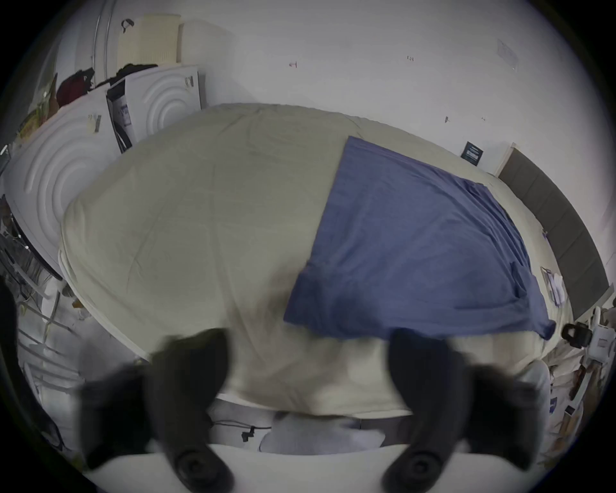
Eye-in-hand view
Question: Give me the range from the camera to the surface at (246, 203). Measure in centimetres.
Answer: Around 25.7 centimetres

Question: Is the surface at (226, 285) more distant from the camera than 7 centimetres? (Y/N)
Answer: Y

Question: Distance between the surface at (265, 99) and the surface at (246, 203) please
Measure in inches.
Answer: Around 42.4 inches

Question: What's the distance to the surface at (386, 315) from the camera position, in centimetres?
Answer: Around 17.6 centimetres

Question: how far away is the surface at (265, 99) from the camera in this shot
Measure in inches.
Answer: Around 34.7 inches

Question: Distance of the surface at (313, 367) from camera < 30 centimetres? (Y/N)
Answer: Y

